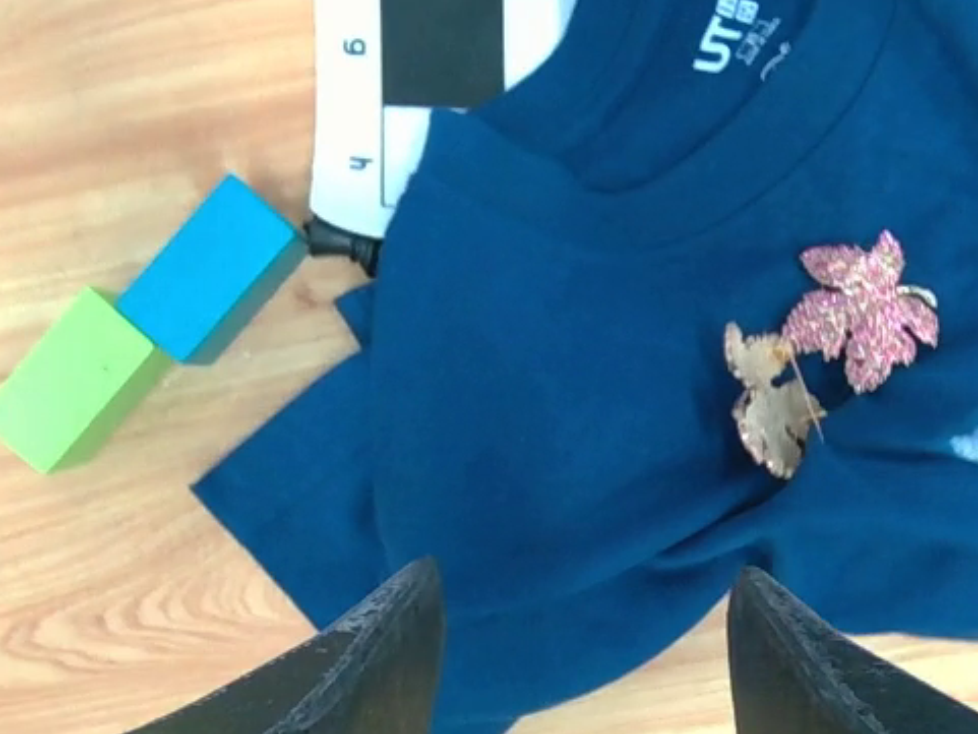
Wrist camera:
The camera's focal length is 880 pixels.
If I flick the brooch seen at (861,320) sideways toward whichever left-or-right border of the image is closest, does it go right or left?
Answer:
Right.
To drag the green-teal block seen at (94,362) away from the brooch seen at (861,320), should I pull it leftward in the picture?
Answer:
Yes.
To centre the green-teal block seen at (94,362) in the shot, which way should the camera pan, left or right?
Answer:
Left.
